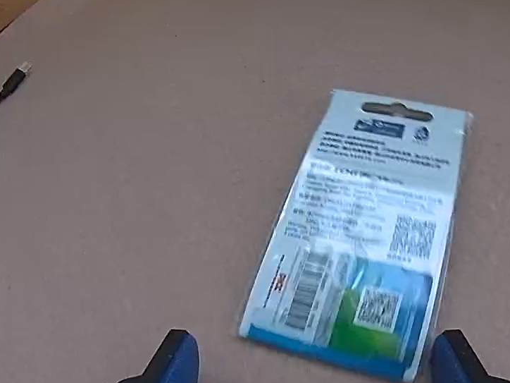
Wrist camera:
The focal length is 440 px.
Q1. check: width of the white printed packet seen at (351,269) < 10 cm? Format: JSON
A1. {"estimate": true}

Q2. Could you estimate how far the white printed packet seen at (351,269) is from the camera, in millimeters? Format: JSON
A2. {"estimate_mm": 133}

